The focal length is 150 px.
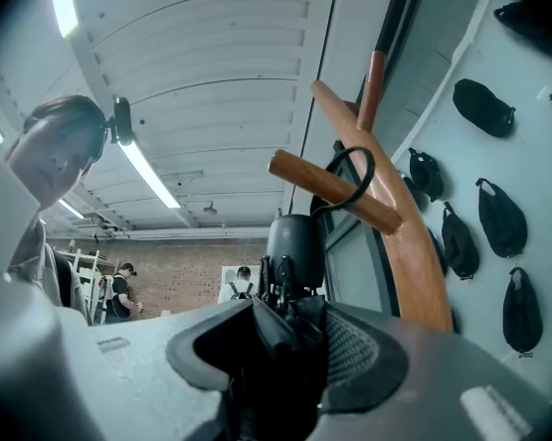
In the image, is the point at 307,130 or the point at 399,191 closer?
the point at 399,191

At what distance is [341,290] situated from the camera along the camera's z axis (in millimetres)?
1309

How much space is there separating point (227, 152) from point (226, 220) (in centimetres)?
164.6

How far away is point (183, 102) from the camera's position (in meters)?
1.08

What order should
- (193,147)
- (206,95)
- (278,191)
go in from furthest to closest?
(278,191)
(193,147)
(206,95)

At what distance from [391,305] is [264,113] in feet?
5.74

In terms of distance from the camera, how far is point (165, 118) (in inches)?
46.40

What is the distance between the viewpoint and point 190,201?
236.8cm

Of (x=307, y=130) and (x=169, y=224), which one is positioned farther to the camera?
(x=169, y=224)

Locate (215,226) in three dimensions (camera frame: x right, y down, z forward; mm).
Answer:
(-1306, 132, 3137)

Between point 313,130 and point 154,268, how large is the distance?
142.46 inches

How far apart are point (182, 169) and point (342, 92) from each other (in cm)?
194.9

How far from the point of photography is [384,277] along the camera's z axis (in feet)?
2.16

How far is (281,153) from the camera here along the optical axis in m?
0.09

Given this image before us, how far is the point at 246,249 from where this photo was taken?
2.84 metres

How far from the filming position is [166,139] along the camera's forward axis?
138.2 cm

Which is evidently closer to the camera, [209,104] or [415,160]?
[415,160]

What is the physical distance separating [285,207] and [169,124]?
1904 mm

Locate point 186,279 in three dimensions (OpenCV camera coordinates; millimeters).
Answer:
(-1705, 1100, 2521)

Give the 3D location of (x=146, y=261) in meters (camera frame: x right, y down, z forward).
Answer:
(-2.796, 0.852, 2.642)

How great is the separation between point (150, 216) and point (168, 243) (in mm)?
686

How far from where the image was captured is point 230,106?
1.19 metres

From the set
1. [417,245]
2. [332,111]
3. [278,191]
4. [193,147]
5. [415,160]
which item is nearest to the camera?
[417,245]
